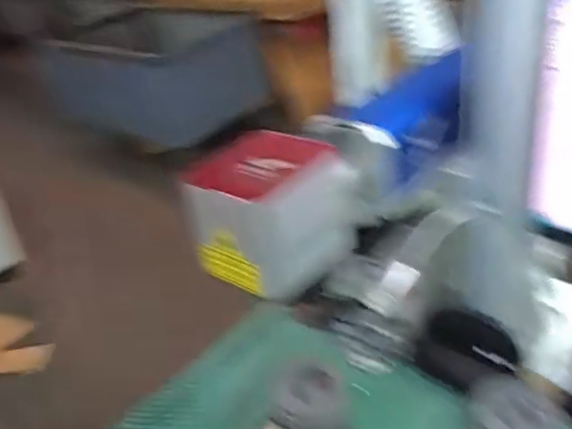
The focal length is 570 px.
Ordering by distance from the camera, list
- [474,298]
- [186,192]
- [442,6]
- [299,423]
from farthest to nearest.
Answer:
[442,6] → [474,298] → [299,423] → [186,192]

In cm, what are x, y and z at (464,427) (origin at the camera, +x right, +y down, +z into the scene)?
(20.2, 24.0, 64.3)

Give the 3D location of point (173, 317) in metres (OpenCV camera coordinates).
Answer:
(-0.448, 0.411, 2.264)

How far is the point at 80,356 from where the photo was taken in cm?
221.8

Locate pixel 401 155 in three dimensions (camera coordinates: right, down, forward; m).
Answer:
(0.138, -0.070, 0.680)

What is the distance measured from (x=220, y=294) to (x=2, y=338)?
0.859 m

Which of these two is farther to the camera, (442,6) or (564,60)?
(442,6)

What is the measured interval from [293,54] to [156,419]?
7.599 feet

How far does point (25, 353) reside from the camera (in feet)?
7.162

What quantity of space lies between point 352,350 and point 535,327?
31.2cm

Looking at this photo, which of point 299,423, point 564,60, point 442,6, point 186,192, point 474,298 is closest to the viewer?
point 186,192

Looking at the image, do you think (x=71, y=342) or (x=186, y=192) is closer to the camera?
(x=186, y=192)

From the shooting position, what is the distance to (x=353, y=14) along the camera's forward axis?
1168 mm

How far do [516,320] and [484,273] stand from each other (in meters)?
0.112

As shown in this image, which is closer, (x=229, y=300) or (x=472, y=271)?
(x=472, y=271)

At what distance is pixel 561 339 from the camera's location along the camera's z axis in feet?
2.685

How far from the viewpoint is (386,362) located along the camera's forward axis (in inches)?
31.86

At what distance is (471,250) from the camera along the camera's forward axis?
83.8 cm

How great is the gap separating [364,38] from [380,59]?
78 mm

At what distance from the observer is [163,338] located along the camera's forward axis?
226.8 cm

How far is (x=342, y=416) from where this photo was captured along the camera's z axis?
2.214ft

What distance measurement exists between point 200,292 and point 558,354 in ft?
5.164

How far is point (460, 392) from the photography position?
756mm
